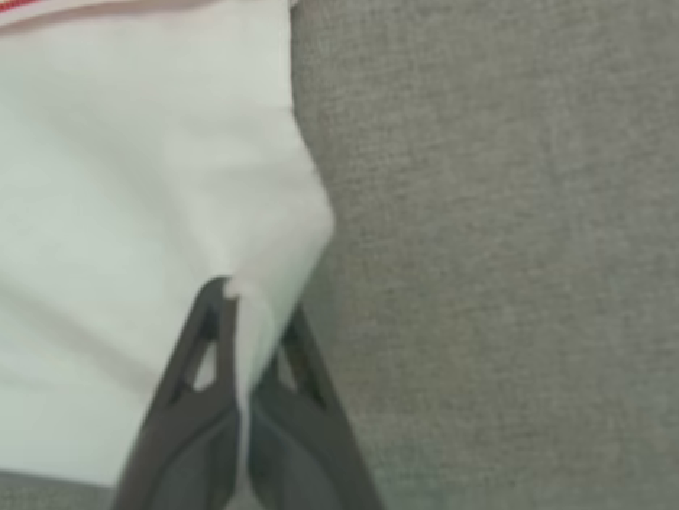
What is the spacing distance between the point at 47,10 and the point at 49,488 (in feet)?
0.371

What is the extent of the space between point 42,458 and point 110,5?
105 millimetres

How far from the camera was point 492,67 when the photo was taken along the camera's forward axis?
16.8cm

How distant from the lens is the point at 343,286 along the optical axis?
6.38 inches

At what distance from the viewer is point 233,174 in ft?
0.480

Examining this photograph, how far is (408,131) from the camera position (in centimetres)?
16.6

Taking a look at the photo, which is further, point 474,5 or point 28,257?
point 474,5

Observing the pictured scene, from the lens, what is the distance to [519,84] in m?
0.167

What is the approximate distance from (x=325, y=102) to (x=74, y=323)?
77mm

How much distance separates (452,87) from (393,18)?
0.88 inches

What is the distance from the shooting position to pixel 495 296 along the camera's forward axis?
0.160 m

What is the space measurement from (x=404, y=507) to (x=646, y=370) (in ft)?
0.192

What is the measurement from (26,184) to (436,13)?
103mm

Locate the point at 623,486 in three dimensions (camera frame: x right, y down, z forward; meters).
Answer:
(0.059, 0.048, 0.154)

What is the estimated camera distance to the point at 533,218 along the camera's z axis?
16.2 centimetres

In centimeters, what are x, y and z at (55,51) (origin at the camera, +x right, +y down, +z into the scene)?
(-6.7, -4.8, 16.0)

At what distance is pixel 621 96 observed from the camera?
165 mm

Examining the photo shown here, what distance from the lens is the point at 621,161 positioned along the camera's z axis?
6.41 inches

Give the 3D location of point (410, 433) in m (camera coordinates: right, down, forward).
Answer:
(0.015, 0.039, 0.158)
